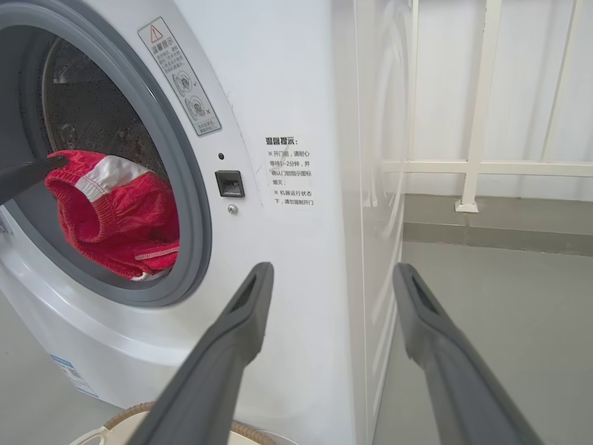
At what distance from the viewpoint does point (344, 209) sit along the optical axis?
20.0 cm

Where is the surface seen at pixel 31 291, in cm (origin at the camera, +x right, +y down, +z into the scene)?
(-38.4, 10.0, 45.6)

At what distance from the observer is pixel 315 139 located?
18.1 cm

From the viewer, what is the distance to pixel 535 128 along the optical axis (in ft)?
2.754

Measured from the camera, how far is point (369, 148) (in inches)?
9.49

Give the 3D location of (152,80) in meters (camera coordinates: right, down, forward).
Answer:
(-0.107, -0.106, 0.232)

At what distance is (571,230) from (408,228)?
46.7cm

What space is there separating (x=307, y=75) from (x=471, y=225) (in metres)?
0.912

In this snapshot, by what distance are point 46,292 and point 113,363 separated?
5.56 inches

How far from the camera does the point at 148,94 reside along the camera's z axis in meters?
0.235

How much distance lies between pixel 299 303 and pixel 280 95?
160 mm

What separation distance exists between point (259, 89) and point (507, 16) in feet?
3.189

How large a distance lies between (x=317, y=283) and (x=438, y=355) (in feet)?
0.551

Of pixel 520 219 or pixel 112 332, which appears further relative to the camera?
pixel 520 219

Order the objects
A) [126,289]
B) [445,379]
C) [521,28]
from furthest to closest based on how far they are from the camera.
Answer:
[521,28], [126,289], [445,379]

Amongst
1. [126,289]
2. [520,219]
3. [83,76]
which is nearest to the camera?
[126,289]

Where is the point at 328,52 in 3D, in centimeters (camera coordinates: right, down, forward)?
(1.7, -9.0, 15.7)

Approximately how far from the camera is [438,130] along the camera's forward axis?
36.50 inches

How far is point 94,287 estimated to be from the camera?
41.5 centimetres

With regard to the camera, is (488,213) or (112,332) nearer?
(112,332)

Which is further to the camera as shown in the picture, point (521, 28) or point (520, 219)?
point (520, 219)

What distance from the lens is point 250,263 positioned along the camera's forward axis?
275 millimetres

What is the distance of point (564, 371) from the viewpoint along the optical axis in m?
0.504
